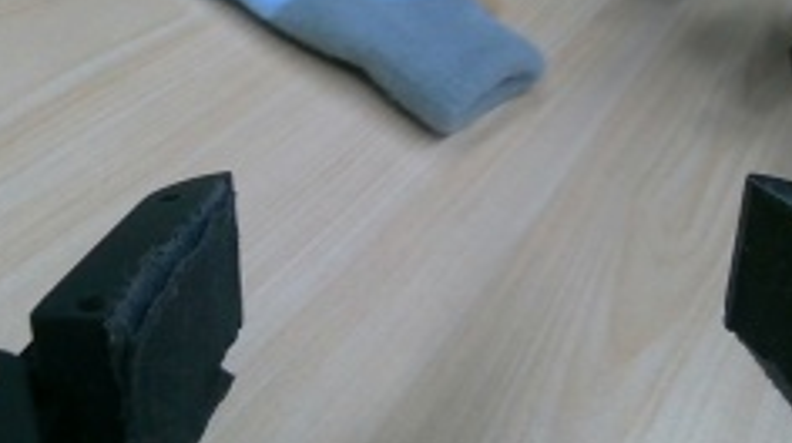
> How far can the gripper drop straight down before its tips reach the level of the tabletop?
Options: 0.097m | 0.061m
0.061m
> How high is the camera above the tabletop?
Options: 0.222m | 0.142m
0.142m
